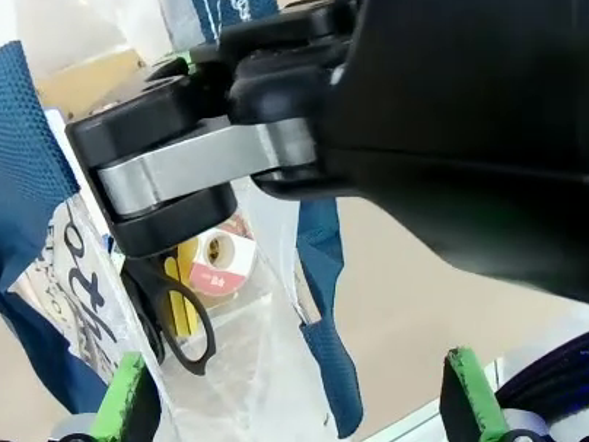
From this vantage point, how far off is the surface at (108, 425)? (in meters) Around 0.104 m.
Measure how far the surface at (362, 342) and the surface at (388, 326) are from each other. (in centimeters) Around 3.4 cm.
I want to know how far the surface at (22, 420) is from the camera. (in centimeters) Around 36.0 cm.
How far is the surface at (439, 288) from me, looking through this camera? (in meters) Around 0.547 m.
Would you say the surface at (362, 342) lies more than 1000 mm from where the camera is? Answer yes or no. No.
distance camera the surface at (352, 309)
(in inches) Around 19.4 in.
